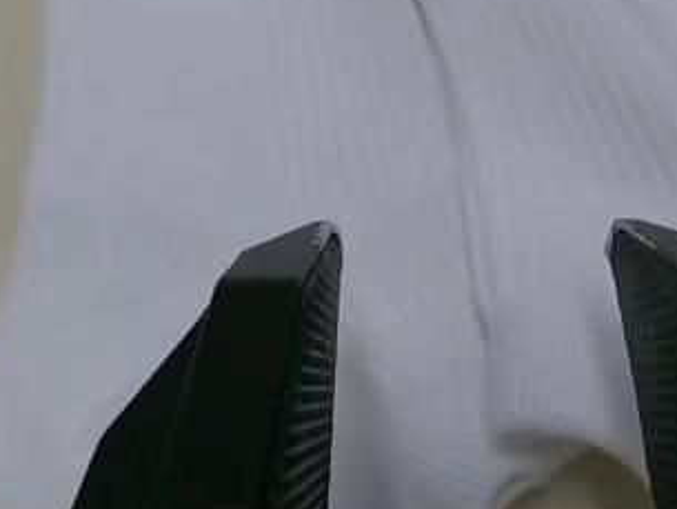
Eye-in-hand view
Seen from the camera, the spot at (54, 187) lies at a depth of 0.14 metres.
Measured from the camera, the spot at (271, 243) is 0.09 metres away.
Between the spot at (442, 414) and the spot at (591, 14), the one closer to the camera is the spot at (442, 414).
Along the camera's viewing axis, the spot at (329, 410) is 0.09 metres out.
The spot at (67, 312) sits deeper in the scene than the spot at (562, 430), by 0.03 metres.
In the real scene, the spot at (442, 414) and the spot at (329, 410) are separated by 0.03 metres, point to point.
The vector from the spot at (591, 14) to the spot at (54, 187) has a length of 0.09 metres.
